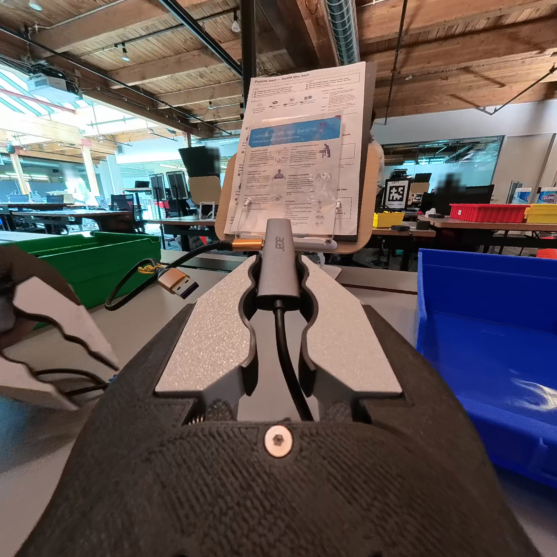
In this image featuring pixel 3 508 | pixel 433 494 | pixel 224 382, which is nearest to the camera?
pixel 433 494

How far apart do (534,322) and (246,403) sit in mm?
414

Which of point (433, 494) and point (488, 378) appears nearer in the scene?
point (433, 494)

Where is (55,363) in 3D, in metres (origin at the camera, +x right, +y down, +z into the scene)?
(-0.254, 0.097, 0.267)

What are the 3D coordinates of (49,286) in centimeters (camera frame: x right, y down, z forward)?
(-19.5, 0.7, 19.8)

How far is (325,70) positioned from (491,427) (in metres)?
0.724

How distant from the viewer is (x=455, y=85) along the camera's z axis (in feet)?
16.220

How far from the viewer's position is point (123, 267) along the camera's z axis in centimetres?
44.1

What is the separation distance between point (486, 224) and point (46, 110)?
7.766 meters

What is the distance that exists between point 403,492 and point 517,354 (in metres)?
0.359

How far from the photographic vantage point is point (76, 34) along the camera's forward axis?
11.514ft

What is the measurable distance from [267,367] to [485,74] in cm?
721.3

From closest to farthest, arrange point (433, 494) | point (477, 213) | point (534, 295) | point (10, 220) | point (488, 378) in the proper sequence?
point (433, 494)
point (488, 378)
point (534, 295)
point (477, 213)
point (10, 220)

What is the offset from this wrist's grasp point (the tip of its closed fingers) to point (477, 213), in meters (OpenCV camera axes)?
(1.220, -0.386, 1.283)

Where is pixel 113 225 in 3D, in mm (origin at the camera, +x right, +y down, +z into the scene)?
(-2337, -747, 3317)

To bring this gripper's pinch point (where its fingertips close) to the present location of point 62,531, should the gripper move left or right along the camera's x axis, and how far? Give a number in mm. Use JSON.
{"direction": "left", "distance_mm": 36}

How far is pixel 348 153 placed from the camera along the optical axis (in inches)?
18.94

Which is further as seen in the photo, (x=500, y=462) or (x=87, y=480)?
(x=500, y=462)

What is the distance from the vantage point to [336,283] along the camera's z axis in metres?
0.106

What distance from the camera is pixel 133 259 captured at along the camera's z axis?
1.502 ft

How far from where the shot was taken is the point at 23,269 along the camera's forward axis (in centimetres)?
19.4

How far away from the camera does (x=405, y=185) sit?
7.593ft

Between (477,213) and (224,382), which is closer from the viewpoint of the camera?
(224,382)

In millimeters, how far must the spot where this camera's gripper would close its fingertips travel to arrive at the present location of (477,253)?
357

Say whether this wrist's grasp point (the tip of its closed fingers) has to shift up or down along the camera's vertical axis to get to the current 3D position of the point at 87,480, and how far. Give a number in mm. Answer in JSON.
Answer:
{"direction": "down", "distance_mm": 55}

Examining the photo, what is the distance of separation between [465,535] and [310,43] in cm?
439.4

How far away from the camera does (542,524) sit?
0.441 ft
